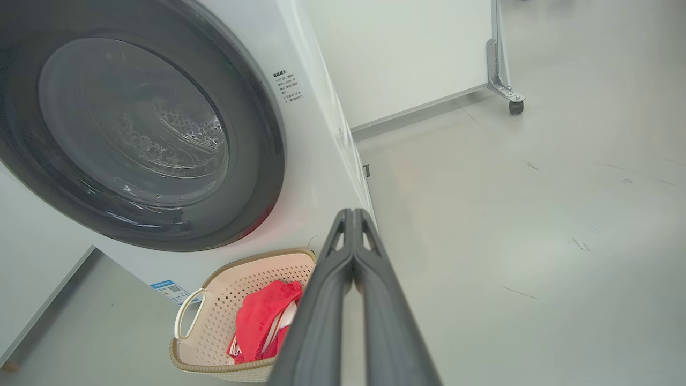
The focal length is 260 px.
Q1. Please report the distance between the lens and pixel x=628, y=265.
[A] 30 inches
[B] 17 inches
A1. B

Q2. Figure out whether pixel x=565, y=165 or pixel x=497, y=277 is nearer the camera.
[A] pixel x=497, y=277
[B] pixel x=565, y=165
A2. A

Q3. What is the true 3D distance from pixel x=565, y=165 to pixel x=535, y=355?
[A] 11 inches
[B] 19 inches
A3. B

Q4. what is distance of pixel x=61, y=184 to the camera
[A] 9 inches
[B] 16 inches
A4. B

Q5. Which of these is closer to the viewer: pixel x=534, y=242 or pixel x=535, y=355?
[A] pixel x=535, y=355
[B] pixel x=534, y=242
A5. A

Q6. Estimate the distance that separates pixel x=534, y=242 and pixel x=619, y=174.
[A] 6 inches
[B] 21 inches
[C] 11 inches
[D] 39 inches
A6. C

